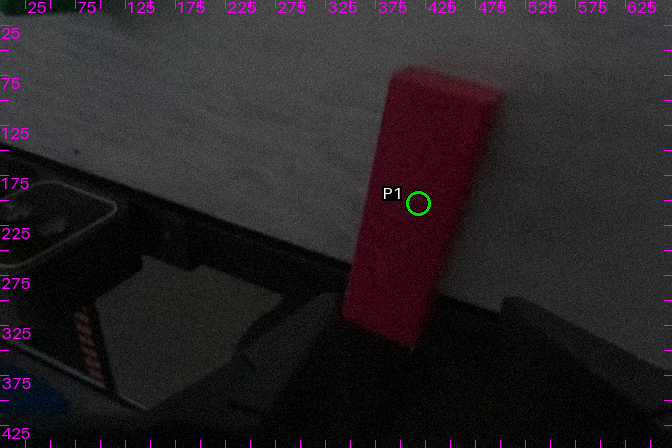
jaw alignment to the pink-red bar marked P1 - left 1 mm; up 19 mm
